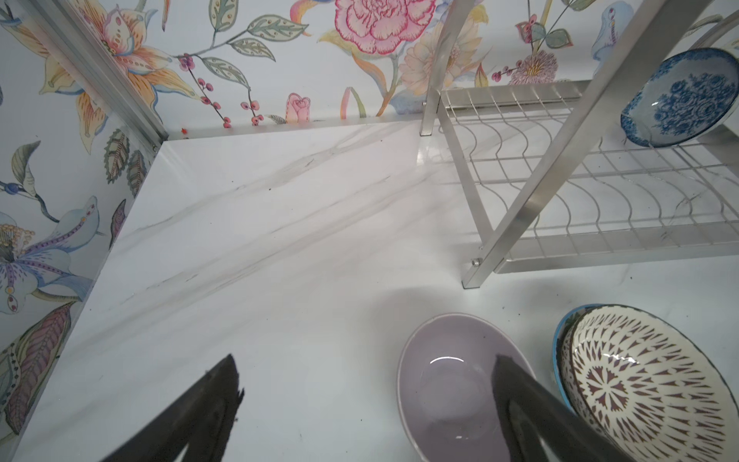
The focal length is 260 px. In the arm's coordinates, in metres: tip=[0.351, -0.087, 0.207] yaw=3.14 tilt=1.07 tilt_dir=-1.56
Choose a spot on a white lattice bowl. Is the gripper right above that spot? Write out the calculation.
White lattice bowl: at (647, 390)
Going straight down, the gripper lands at: (368, 402)
Offset right in the image ≈ 0.253 m
Offset up in the image ≈ 0.004 m
Image right, in the arm's axes = (cos(yaw), sin(yaw)) = (cos(3.14), sin(3.14)) = (-1.000, 0.002)
Image up, in the arm's axes = (-sin(yaw), cos(yaw)) = (-0.002, -1.000)
Move = offset right · image right + offset up · image up = 0.253 · (-1.000, 0.002) + 0.004 · (-0.002, -1.000) = (-0.253, -0.003) m
New position = tip + move = (0.351, -0.087) + (-0.253, -0.003) = (0.098, -0.090) m
Distance to move = √((-0.253)² + (-0.003)²) = 0.253 m
Lined up (within 0.02 m)? 0.253 ≥ 0.02, so no
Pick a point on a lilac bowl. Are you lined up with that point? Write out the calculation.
Lilac bowl: at (452, 349)
Going straight down, the gripper lands at: (368, 402)
Offset right in the image ≈ 0.086 m
Offset up in the image ≈ 0.041 m
Image right, in the arm's axes = (cos(yaw), sin(yaw)) = (cos(3.14), sin(3.14)) = (-1.000, 0.002)
Image up, in the arm's axes = (-sin(yaw), cos(yaw)) = (-0.002, -1.000)
Move = offset right · image right + offset up · image up = 0.086 · (-1.000, 0.002) + 0.041 · (-0.002, -1.000) = (-0.086, -0.041) m
New position = tip + move = (0.351, -0.087) + (-0.086, -0.041) = (0.265, -0.128) m
Distance to move = √((-0.086)² + (-0.041)²) = 0.095 m
Lined up (within 0.02 m)? 0.095 ≥ 0.02, so no
